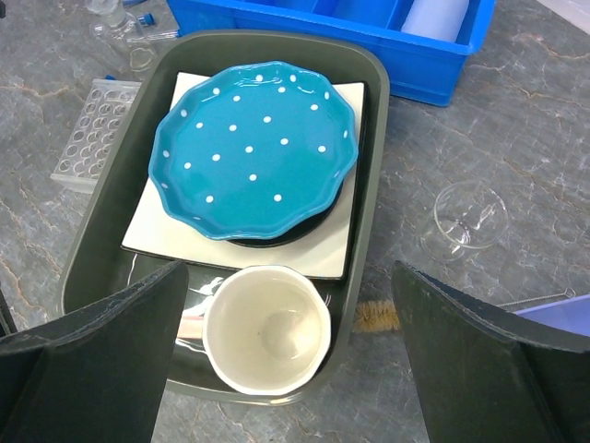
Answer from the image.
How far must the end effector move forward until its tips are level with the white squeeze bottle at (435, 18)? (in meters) approx. 0.323 m
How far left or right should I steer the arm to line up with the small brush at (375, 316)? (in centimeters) right by 7.4 cm
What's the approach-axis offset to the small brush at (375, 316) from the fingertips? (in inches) approx. 2.4 in
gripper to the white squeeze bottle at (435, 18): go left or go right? right
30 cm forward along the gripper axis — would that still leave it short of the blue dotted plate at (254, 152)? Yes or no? no
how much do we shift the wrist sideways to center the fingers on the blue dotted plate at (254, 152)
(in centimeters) left by 3.4 cm
